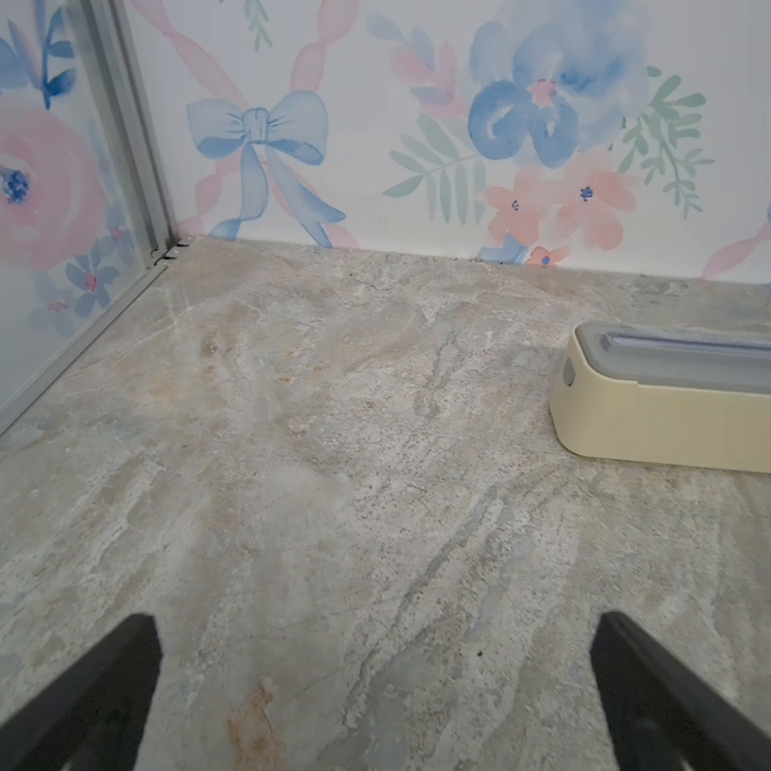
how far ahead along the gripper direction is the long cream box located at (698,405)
Around 146 mm.
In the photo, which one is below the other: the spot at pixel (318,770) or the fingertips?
The spot at pixel (318,770).
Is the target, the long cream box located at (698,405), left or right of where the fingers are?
Right.
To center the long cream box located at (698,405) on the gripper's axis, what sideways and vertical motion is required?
169 mm to the right / 36 mm down.
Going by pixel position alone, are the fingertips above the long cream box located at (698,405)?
No.
